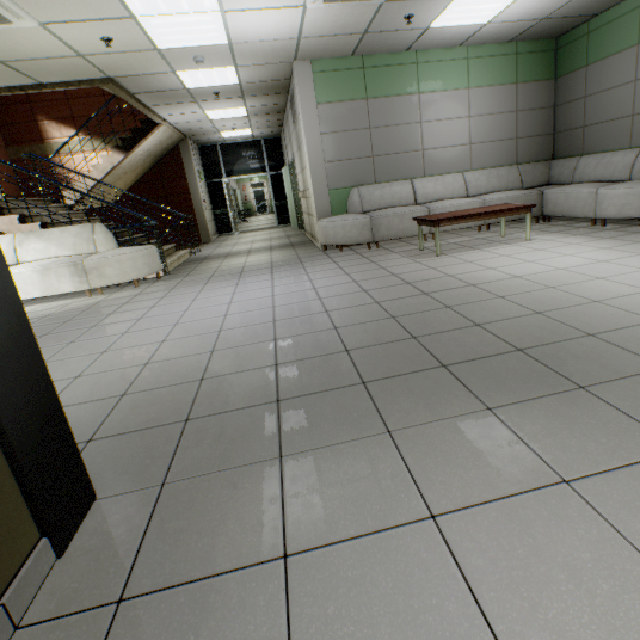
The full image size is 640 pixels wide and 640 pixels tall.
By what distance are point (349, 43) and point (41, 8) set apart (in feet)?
13.2

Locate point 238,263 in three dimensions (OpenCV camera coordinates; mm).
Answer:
(-1559, -1108, 7434)

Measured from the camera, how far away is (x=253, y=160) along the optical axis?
1414 centimetres

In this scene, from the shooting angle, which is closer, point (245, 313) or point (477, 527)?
point (477, 527)

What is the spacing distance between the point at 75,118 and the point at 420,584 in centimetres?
1437

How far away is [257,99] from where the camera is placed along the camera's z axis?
8602 millimetres

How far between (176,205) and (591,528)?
1329 centimetres

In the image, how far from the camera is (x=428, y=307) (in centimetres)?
333

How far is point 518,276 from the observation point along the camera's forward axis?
381 centimetres

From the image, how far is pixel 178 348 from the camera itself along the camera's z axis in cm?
331

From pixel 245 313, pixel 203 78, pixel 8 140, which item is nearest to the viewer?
pixel 245 313

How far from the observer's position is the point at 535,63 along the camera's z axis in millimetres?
6892

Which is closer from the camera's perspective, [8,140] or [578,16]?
[578,16]

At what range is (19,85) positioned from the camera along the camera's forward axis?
6.12 metres

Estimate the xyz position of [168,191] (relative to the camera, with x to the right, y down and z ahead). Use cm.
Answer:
(-478, -411, 1231)

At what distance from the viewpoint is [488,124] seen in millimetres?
7131

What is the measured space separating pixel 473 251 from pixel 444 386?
386cm

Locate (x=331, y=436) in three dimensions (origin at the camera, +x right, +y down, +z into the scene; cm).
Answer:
(6, 54, 181)

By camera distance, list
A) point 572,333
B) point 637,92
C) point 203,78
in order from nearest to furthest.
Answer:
point 572,333, point 637,92, point 203,78

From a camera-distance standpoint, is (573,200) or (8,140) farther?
(8,140)

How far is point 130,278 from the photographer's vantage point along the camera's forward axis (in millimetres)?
6334

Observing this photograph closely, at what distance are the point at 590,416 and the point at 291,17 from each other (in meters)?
5.59

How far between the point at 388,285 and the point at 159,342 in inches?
93.6
